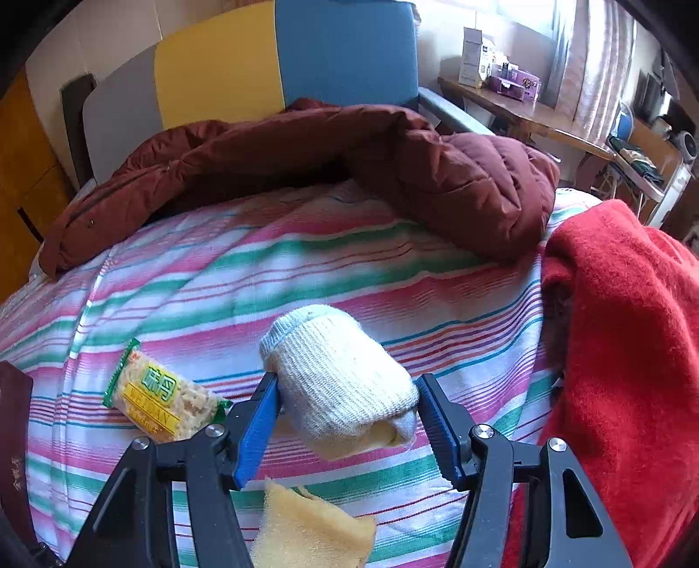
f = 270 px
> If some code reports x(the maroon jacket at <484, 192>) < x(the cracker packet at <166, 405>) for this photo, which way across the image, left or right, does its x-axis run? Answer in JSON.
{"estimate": "left"}
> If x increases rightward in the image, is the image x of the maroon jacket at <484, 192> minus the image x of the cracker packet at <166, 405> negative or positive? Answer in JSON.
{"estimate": "positive"}
